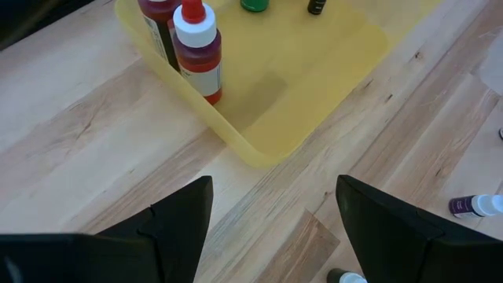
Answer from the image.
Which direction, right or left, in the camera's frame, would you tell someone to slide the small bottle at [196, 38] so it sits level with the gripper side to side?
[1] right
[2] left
1

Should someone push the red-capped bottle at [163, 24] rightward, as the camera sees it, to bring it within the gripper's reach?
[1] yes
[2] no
1

